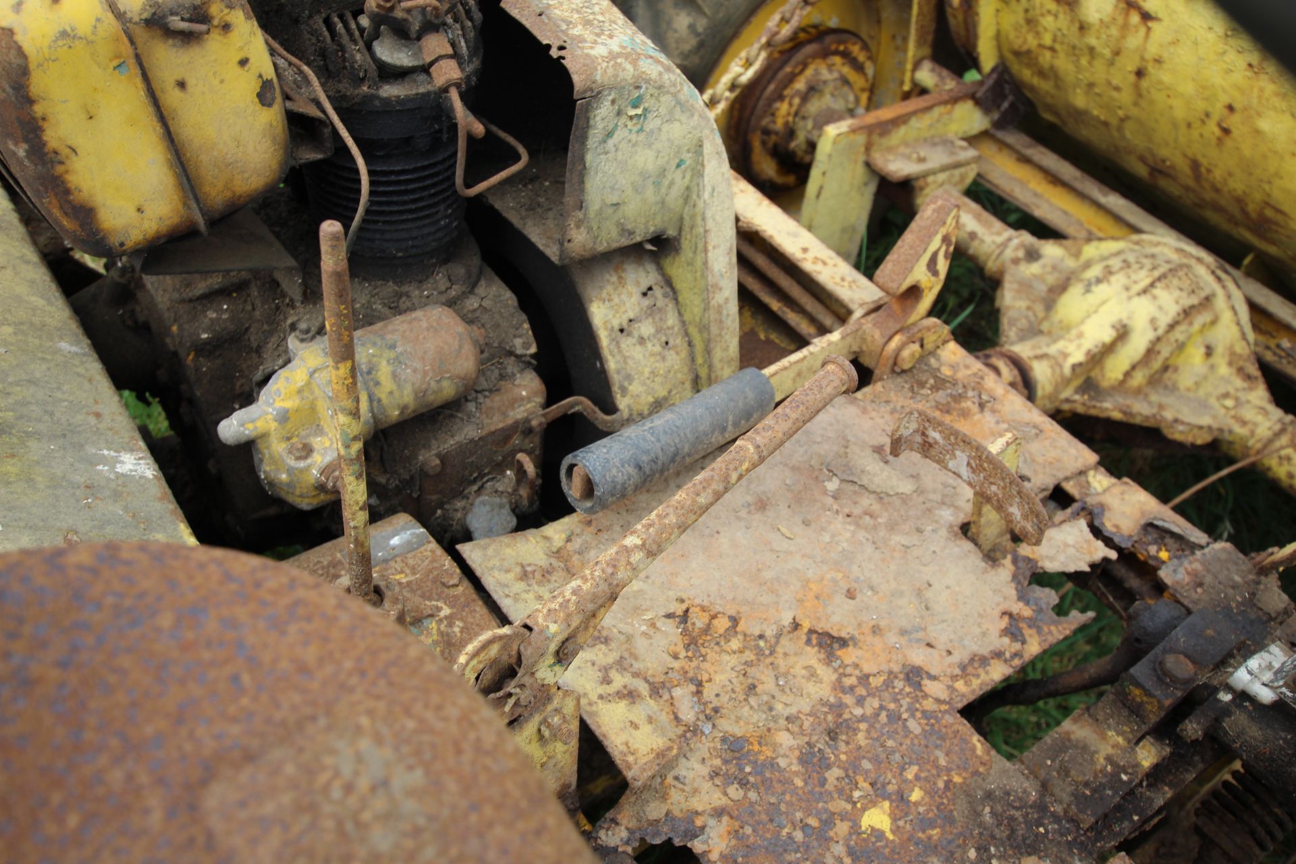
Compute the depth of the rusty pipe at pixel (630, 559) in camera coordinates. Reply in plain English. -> The rusty pipe at pixel (630, 559) is at a depth of 128 centimeters.
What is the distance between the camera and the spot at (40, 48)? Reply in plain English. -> The z-distance from the camera to the spot at (40, 48) is 127 centimeters.
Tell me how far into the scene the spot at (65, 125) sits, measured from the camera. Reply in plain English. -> As far as I can tell, the spot at (65, 125) is 132 centimeters from the camera.
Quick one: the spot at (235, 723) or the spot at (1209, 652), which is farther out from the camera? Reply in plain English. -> When the spot at (1209, 652) and the spot at (235, 723) are compared by camera distance, the farther is the spot at (1209, 652).
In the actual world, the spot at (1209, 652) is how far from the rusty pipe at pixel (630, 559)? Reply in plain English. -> The distance of the spot at (1209, 652) from the rusty pipe at pixel (630, 559) is about 72 centimeters.
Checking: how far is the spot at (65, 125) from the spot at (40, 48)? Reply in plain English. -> The spot at (65, 125) and the spot at (40, 48) are 7 centimeters apart.
